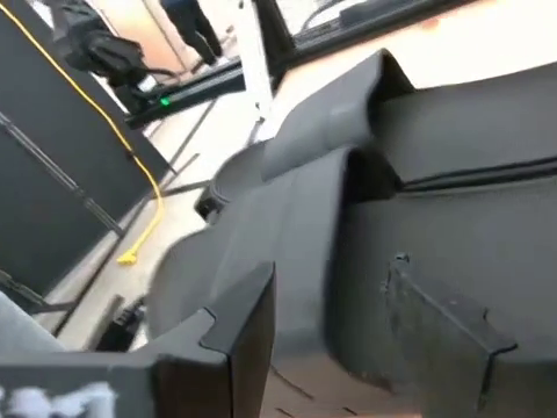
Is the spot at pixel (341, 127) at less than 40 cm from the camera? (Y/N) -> Y
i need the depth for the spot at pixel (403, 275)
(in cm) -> That's 9.1 cm.
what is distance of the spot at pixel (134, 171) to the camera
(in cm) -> 224.3 cm or so.
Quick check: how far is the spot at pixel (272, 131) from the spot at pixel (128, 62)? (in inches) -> That's roughly 11.1 in.
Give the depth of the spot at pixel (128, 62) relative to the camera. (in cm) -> 53.4 cm, roughly.
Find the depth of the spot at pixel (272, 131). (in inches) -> The depth is 15.1 in.
